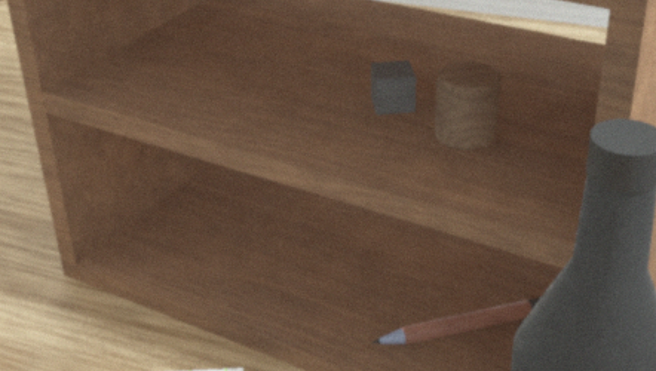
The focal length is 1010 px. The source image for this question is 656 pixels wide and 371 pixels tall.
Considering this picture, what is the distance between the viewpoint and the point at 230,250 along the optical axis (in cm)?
83.1

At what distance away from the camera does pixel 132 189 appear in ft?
2.81

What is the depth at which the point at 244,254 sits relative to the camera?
82.5cm

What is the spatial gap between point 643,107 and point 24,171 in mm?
647

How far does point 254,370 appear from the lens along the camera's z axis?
733mm

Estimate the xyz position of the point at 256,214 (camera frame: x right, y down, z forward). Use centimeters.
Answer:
(-6.3, 2.5, 87.4)

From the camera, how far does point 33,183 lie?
3.151 feet

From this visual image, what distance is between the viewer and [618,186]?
0.40m

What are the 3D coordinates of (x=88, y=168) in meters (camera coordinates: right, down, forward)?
(-0.191, -0.014, 0.801)

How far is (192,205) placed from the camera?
88.9 centimetres

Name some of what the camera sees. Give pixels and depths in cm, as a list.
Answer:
- bottle [595, 361]: 43.1 cm
- block [394, 86]: 68.1 cm

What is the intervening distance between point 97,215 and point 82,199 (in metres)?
0.03

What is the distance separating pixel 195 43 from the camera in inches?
31.51
